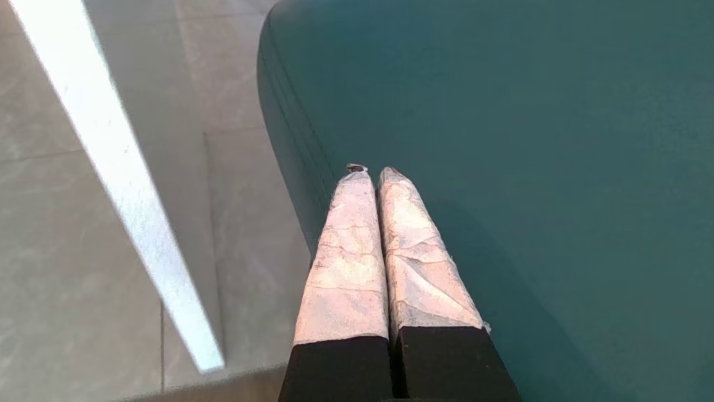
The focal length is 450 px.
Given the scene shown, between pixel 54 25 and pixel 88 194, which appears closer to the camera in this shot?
pixel 54 25

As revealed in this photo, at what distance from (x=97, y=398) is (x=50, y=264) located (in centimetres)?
30.5

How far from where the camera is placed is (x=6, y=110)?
1130 mm

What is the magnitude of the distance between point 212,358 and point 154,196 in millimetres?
376

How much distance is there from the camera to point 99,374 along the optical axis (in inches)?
27.57

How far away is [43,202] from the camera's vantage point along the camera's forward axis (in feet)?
3.055

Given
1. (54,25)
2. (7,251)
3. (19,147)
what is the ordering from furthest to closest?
(19,147), (7,251), (54,25)

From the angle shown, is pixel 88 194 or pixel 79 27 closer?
pixel 79 27

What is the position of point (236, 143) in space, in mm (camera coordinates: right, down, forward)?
(-299, -143, 1113)

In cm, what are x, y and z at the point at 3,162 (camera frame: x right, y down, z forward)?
(-82.6, -9.0, 100.4)

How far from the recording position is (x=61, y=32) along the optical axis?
0.946ft

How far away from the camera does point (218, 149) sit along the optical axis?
1094 mm

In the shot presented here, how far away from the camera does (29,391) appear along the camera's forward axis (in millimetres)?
671

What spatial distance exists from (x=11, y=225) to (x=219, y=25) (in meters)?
0.936

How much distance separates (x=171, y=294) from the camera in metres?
0.552

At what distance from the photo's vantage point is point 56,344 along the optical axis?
0.726m

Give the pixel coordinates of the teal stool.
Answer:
[548,126]

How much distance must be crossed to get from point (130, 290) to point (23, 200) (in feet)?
1.209
